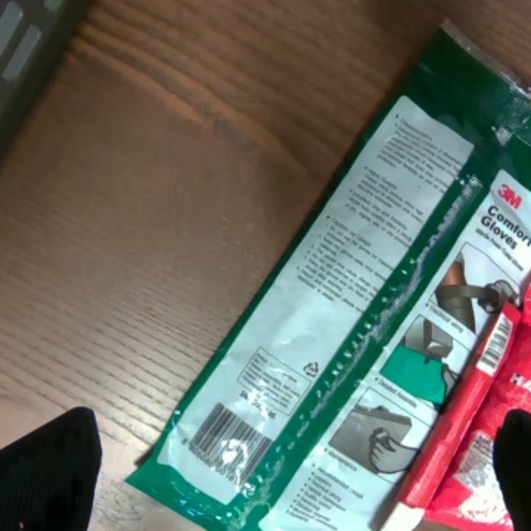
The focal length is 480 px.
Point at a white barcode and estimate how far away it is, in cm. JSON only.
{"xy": [229, 444], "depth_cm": 25.9}
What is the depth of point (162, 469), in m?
0.261
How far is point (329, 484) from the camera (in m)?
0.261
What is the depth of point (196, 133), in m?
0.267
